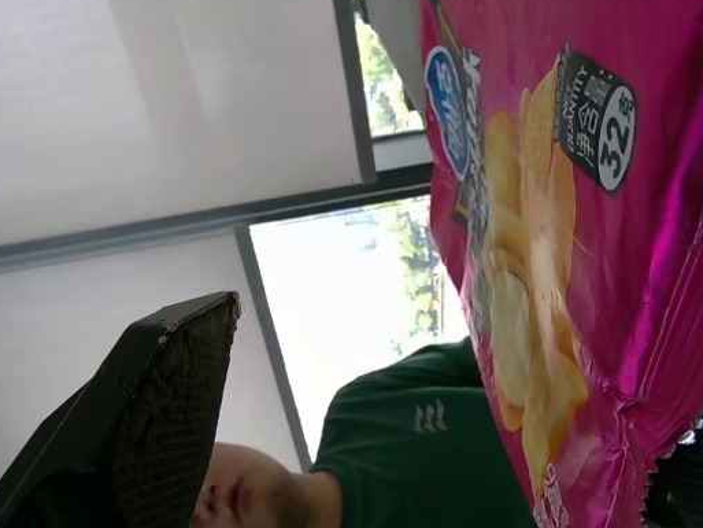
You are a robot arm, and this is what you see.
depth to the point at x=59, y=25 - 82.9 centimeters
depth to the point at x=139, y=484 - 6.6 centimeters
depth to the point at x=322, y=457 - 78.2 centimeters
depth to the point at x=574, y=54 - 7.5 centimeters
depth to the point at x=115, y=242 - 95.4 centimeters
